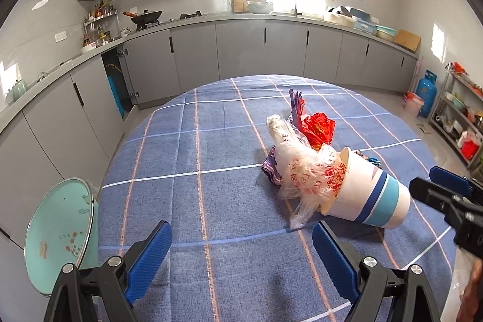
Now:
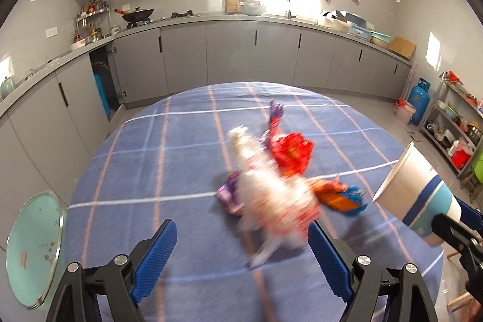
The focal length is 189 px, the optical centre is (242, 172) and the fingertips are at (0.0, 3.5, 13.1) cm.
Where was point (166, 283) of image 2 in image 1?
[215, 245]
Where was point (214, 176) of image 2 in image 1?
[249, 153]
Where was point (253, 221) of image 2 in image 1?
[290, 188]
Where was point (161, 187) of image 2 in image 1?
[201, 163]
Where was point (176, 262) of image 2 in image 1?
[222, 225]
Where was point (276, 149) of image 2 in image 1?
[304, 127]
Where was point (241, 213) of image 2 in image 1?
[281, 182]
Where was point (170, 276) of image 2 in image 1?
[219, 239]
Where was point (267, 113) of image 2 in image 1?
[289, 101]
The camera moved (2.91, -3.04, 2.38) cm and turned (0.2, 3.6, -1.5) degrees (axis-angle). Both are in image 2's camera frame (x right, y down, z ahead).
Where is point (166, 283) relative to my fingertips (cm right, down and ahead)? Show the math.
Same point in image 1: (215, 245)
Lens distortion: too large to triangulate
Depth by eye ≈ 13.6 cm
Right of the camera ≈ -6.7 cm
Down from the camera ≈ 9.8 cm
From the fingertips = (right, down, depth) − fingertips = (-6.7, 9.8, 13.6) − (0.0, 3.5, 13.1) = (-6.7, 6.3, 0.5) cm
Between the fingers? no
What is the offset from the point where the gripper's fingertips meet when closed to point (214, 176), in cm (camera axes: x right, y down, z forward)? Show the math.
Same point in image 1: (249, 153)
Lens distortion: small
Without the rotation = (249, 153) rotated by (-0.2, -3.6, 1.5) degrees = (238, 154)
Parallax in x = 238 − 214 = 24 px
Pixels from centre = 238 − 242 = -4 px
Depth = (focal length × move right − pixels from centre × move ahead) ÷ parallax = (189 × 2.91 − (-4) × 2.38) ÷ 24 = (549.99 − (-9.52)) ÷ 24 = 559.51 ÷ 24 = 23.3 cm
Right of the camera = (x − centre x) × depth ÷ focal length = (214 − 242) × 23.3 ÷ 189 = -3.5 cm
Down from the camera = (y − centre y) × depth ÷ focal length = (176 − 172) × 23.3 ÷ 189 = 0.5 cm
From the fingertips = (right, down, depth) − fingertips = (-3.5, 0.5, 23.3) − (0.0, 3.5, 13.1) = (-3.5, -3.0, 10.2) cm
Between the fingers? no
